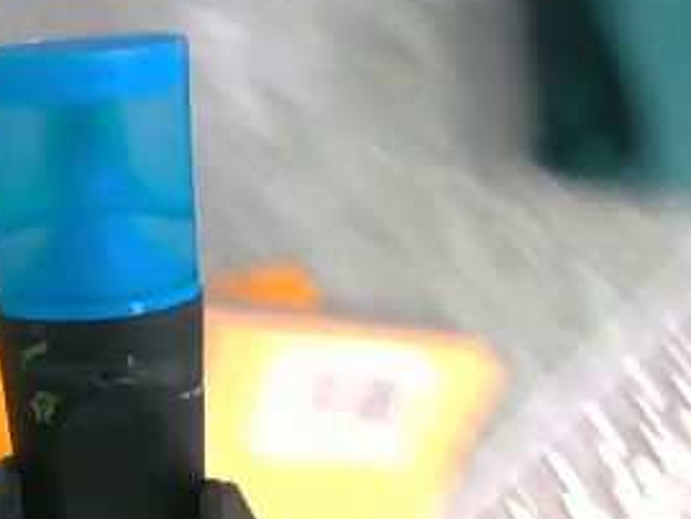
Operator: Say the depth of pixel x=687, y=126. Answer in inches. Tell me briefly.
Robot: 11.2 in, roughly.
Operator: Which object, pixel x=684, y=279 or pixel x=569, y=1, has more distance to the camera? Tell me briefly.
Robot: Pixel x=684, y=279 is further.
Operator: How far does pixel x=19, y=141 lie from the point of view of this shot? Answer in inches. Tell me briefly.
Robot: Looks like 4.7 in.
